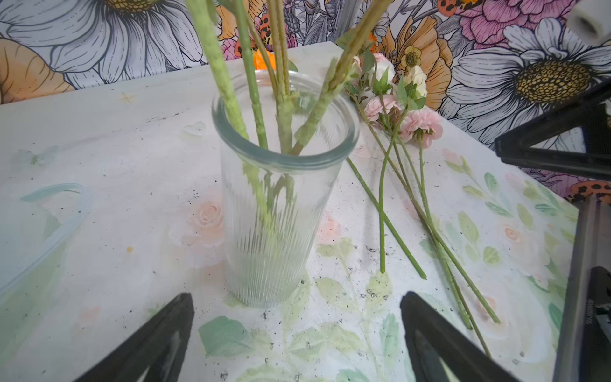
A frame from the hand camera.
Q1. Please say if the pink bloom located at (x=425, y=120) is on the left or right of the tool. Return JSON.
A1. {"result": "right"}

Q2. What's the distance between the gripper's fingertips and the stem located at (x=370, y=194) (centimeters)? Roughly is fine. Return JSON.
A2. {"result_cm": 27}

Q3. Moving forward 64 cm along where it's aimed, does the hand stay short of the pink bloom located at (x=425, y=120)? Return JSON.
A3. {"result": false}

